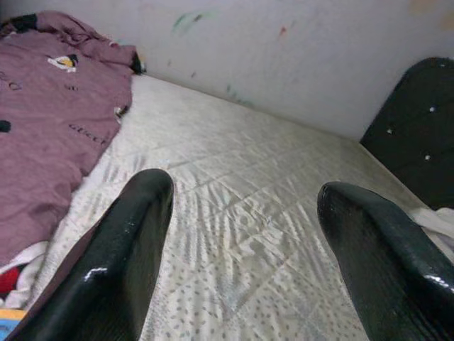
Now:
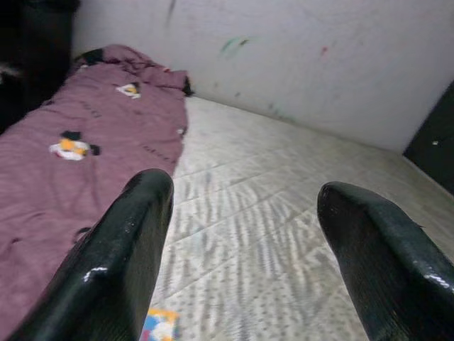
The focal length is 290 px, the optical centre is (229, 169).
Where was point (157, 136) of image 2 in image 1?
[88, 113]
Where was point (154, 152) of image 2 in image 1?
[81, 131]
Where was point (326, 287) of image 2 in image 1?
[256, 278]
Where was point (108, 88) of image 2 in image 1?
[37, 59]
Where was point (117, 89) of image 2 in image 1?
[48, 60]
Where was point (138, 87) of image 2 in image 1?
[76, 60]
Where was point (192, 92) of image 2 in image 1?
[143, 70]
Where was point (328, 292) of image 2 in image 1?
[257, 283]
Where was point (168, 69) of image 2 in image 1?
[115, 44]
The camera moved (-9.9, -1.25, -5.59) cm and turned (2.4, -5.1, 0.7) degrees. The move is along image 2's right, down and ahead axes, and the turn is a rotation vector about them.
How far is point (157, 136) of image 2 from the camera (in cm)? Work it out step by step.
Match in image 1: (88, 113)
Lens distortion: small
Corrected for the turn = (88, 113) rotated by (-2.4, 5.1, -0.7) degrees = (119, 129)
Shift in x = 119 − 157 = -38 px
Pixels from centre = 119 − 229 = -110 px
Depth = (focal length × move right − pixels from centre × move ahead) ÷ shift = (290 × (-9.9) − (-110) × (-5.59)) ÷ (-38) = (-2871 − 614.9) ÷ (-38) = -3485.9 ÷ (-38) = 91.7 cm
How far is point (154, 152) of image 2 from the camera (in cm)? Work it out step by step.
Match in image 1: (81, 131)
Lens distortion: small
Corrected for the turn = (81, 131) rotated by (-2.4, 5.1, -0.7) degrees = (112, 146)
Shift in x = 112 − 154 = -42 px
Pixels from centre = 112 − 229 = -117 px
Depth = (focal length × move right − pixels from centre × move ahead) ÷ shift = (290 × (-9.9) − (-117) × (-5.59)) ÷ (-42) = (-2871 − 654.03) ÷ (-42) = -3525.03 ÷ (-42) = 83.9 cm
